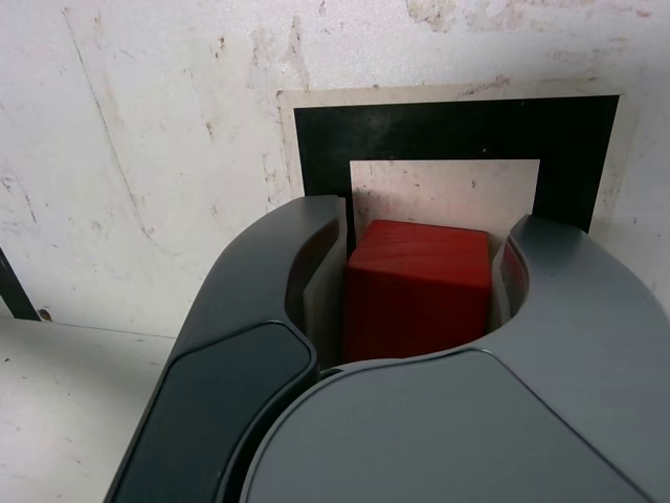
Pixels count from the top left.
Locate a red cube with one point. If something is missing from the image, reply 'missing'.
417,289
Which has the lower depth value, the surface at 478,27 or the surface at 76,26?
the surface at 478,27
